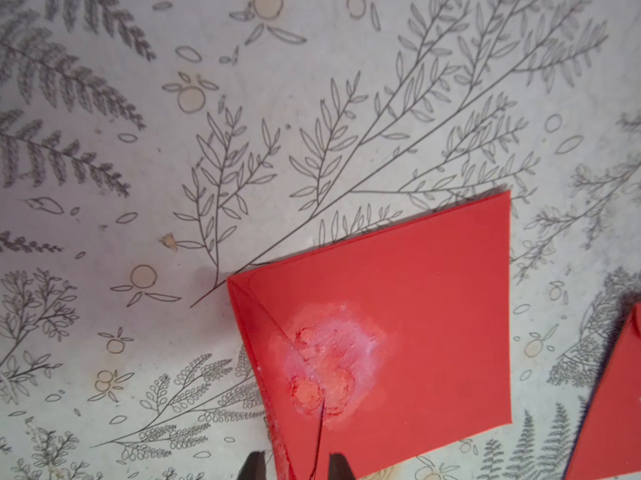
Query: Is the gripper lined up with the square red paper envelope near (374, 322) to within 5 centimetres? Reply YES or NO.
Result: YES
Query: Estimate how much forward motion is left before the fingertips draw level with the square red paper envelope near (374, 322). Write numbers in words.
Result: Five centimetres
